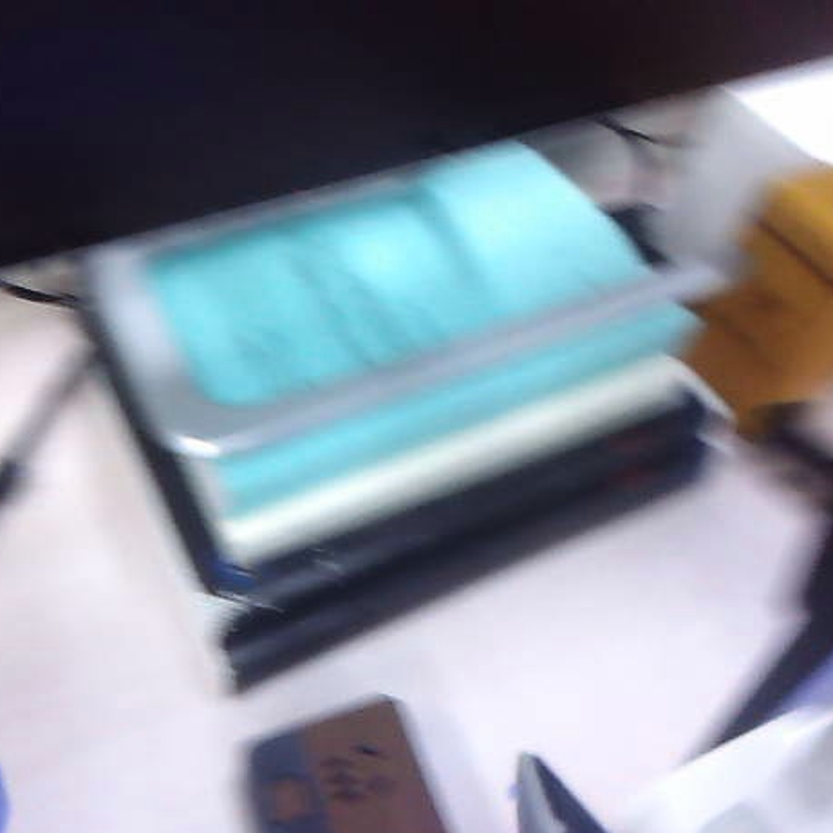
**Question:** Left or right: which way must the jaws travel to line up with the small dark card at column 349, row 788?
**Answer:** The small dark card at column 349, row 788 lies to the gripper's right.

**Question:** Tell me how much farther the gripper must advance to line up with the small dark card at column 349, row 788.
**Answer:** The approach depth from the fingertips to the small dark card at column 349, row 788 is about 15.4 cm.

